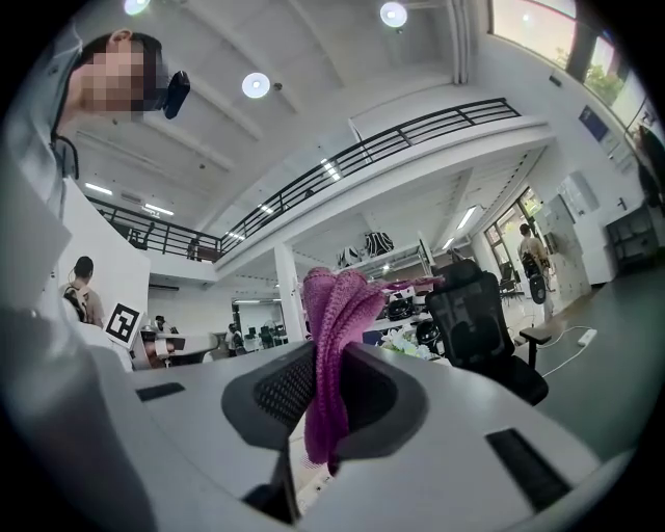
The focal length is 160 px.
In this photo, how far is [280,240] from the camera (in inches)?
104.47

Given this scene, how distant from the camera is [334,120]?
3.188 meters

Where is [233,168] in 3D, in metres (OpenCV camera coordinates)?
(-3.371, -3.276, 4.399)

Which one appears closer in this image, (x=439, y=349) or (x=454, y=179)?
(x=439, y=349)

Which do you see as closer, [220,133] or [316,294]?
[316,294]

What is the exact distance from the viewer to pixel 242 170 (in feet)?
13.766

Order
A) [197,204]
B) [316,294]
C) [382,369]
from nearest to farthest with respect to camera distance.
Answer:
[382,369] → [316,294] → [197,204]

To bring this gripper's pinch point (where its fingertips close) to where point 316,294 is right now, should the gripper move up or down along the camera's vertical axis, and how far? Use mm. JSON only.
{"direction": "up", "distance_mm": 32}

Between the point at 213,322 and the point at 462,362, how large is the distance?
5.543m

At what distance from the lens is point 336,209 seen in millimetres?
2208

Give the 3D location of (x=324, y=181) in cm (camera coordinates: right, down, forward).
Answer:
(-12.5, -160.7, 284.2)

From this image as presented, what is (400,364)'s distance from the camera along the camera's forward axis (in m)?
0.065

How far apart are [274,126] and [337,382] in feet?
18.814

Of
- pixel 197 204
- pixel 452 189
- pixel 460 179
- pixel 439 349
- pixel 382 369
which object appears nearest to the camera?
pixel 382 369

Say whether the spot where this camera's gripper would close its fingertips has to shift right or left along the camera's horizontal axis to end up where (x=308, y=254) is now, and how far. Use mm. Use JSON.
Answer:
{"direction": "left", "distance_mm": 586}

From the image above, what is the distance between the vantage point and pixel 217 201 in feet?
15.207

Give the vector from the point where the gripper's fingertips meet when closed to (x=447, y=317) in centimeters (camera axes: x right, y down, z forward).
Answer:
(78.3, 30.6, 77.0)

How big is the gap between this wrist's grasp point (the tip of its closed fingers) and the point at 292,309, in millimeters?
2339

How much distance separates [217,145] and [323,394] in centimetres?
606.0

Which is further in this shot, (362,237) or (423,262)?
(362,237)

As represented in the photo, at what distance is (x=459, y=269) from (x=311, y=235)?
2.179m

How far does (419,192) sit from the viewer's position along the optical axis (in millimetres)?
2369

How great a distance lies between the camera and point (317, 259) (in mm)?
4482

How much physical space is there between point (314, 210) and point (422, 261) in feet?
6.006

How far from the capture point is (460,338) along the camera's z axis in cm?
79.2

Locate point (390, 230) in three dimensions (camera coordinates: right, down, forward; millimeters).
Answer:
(1397, -796, 3531)

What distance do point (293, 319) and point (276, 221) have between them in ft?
5.502
